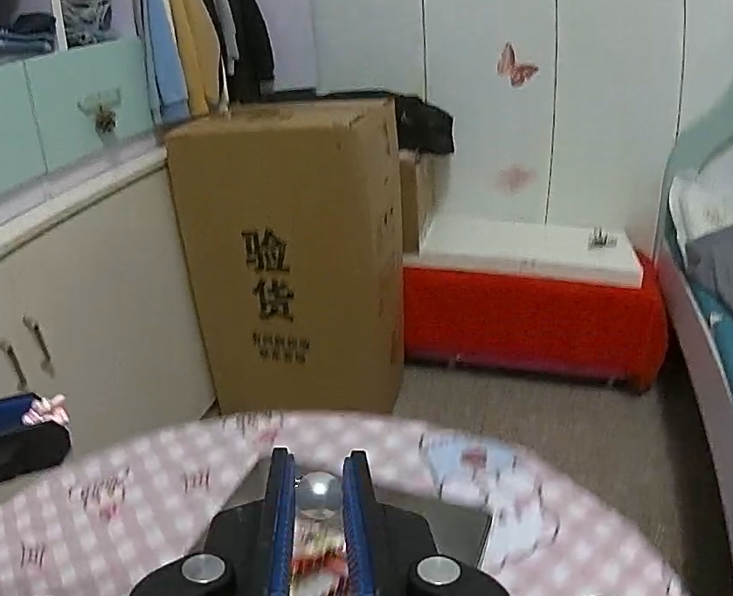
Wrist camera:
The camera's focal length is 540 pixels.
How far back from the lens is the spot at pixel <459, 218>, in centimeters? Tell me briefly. The camera is separated from the spot at pixel <459, 218> by 170.4 centimeters.
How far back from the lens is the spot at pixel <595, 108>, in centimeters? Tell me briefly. The camera is separated from the spot at pixel <595, 108> by 143.6 centimeters.
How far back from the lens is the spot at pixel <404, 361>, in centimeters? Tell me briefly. The camera is separated from the spot at pixel <404, 361> by 165.9 centimeters.
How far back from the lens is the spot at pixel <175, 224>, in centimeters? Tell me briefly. The camera is separated from the spot at pixel <175, 224> by 118.2 centimeters.
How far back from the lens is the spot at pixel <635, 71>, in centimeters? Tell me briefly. The camera is separated from the spot at pixel <635, 71> by 134.2 centimeters.
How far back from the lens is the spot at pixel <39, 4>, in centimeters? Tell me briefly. The camera is separated from the spot at pixel <39, 4> by 84.1 centimeters.
